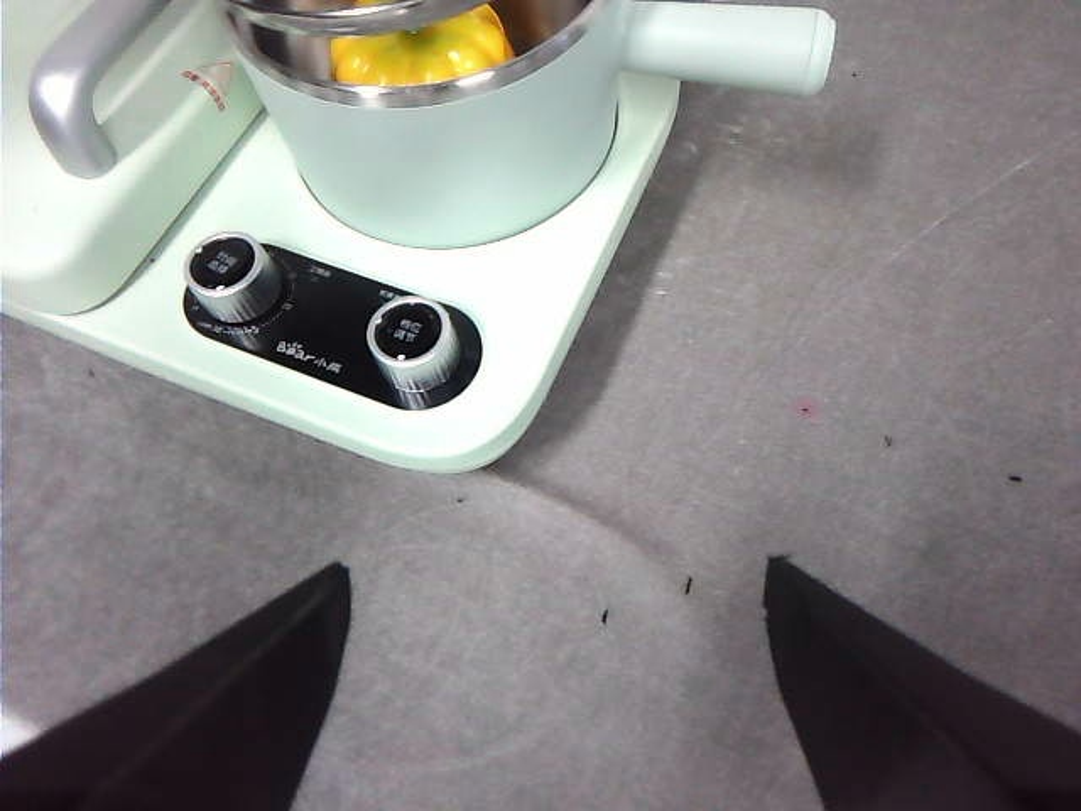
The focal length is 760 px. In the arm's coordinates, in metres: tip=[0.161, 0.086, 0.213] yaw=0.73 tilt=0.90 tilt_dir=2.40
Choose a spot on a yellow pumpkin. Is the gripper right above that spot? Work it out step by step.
Yellow pumpkin: pixel (467, 43)
Where the gripper would land: (615, 735)
Gap right in the image ≈ -0.047 m
Gap up in the image ≈ 0.252 m
Image right, in the arm's axes = (cos(yaw), sin(yaw)) = (cos(0.73), sin(0.73)) = (0.745, 0.667)
Image up, in the arm's axes = (-sin(yaw), cos(yaw)) = (-0.667, 0.745)
Move = gap right * image right + gap up * image up = -0.047 * (0.745, 0.667) + 0.252 * (-0.667, 0.745) = (-0.203, 0.156) m
Goal = tip + move = (0.161, 0.086) + (-0.203, 0.156) = (-0.042, 0.242) m
Length of the move = sqrt((-0.203)^2 + 0.156^2) = 0.256 m
Lined up (within 0.02 m)? 0.256 >= 0.02, so no
